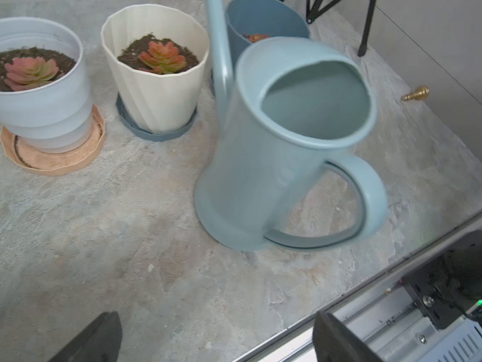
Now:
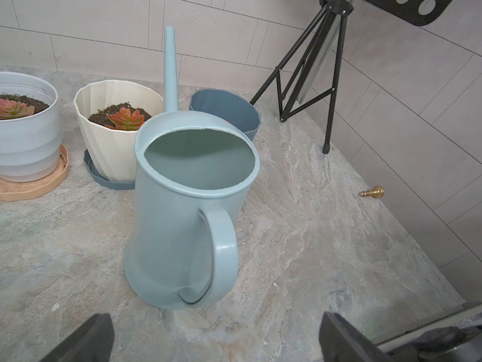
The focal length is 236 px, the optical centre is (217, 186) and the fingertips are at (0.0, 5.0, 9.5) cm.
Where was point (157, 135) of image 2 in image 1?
[269, 81]
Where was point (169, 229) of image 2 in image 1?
[279, 184]
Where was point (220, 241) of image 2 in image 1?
[368, 191]
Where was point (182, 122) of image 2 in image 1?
[288, 56]
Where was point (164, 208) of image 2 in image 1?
[280, 165]
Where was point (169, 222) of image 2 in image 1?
[282, 176]
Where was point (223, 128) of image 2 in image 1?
[336, 57]
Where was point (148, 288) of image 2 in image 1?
[235, 236]
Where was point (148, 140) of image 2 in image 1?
[260, 89]
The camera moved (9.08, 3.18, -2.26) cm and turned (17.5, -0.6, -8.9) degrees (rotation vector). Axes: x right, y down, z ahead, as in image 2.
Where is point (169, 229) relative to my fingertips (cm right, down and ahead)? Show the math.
Match in image 1: (279, 184)
Lens distortion: small
Corrected for the turn = (279, 184) rotated by (-17.5, 0.6, 8.9) degrees = (279, 269)
Shift in x = 279 - 169 = 110 px
Pixels from centre = 279 - 217 = 62 px
Depth = (focal length * move right - pixels from centre * move ahead) / shift = (236 * 9.08 - 62 * (-2.26)) / 110 = (2142.88 - (-140.12)) / 110 = 2283 / 110 = 20.8 cm
Right of the camera ≈ -4.2 cm
Down from the camera ≈ 3.5 cm
Offset = (right, down, depth) - fingertips = (-4.2, 3.5, 20.8) - (0.0, 5.0, 9.5) = (-4.2, -1.5, 11.3) cm
If I closed now, would that point be between the fingertips? no
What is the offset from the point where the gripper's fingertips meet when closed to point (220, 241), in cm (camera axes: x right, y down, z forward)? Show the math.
Match in image 1: (368, 191)
Lens distortion: small
Corrected for the turn = (368, 191) rotated by (-17.5, 0.6, 8.9) degrees = (374, 292)
Shift in x = 374 - 220 = 154 px
Pixels from centre = 374 - 217 = 157 px
Depth = (focal length * move right - pixels from centre * move ahead) / shift = (236 * 9.08 - 157 * (-2.26)) / 154 = (2142.88 - (-354.82)) / 154 = 2497.7 / 154 = 16.2 cm
Right of the camera ≈ 0.2 cm
Down from the camera ≈ 3.5 cm
Offset = (right, down, depth) - fingertips = (0.2, 3.5, 16.2) - (0.0, 5.0, 9.5) = (0.2, -1.5, 6.7) cm
If I closed now, would that point be between the fingertips? no
